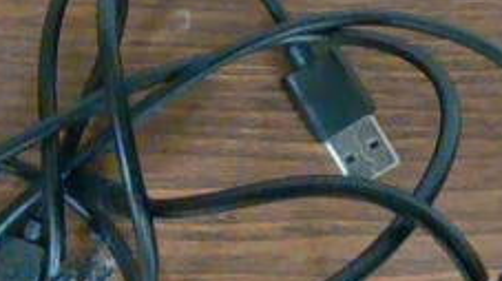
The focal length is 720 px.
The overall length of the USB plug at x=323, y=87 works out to 31 millimetres.
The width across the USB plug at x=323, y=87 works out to 16 millimetres.
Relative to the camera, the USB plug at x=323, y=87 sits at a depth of 163 millimetres.
